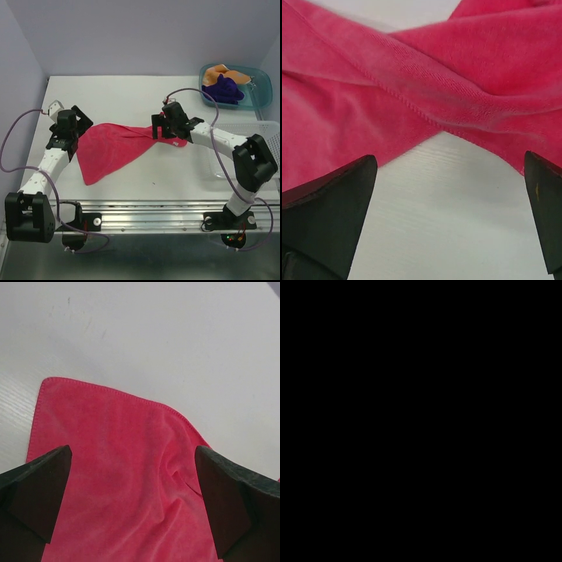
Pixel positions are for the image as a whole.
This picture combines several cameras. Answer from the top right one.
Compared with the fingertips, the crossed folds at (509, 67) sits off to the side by 44 millimeters right.
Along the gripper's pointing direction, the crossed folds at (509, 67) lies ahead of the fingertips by 78 millimeters.
